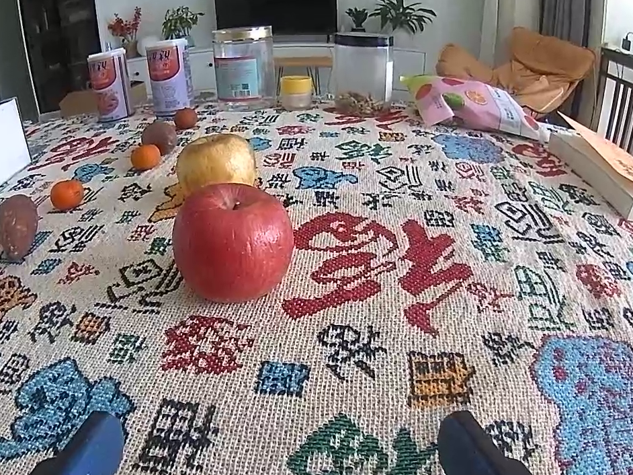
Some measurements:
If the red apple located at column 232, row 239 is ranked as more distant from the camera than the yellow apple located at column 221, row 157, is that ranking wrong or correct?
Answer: wrong
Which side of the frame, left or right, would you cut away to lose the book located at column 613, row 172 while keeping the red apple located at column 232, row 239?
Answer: right
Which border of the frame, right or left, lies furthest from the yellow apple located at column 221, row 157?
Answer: right
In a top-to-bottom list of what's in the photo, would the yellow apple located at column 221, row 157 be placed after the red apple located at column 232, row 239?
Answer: no
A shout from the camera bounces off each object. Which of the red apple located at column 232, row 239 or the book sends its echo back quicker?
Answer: the red apple
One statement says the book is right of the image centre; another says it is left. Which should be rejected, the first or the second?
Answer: the second
